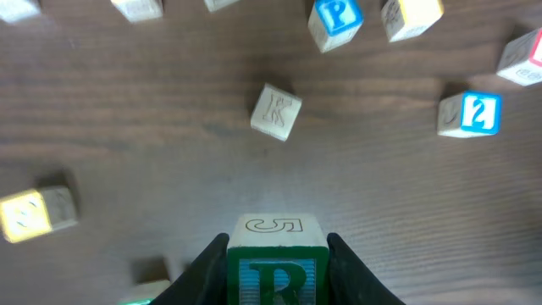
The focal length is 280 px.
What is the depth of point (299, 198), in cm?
23.0
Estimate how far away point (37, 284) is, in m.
0.220
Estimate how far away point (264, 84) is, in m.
0.232
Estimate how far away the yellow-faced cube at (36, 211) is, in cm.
19.7
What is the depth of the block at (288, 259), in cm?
7.8
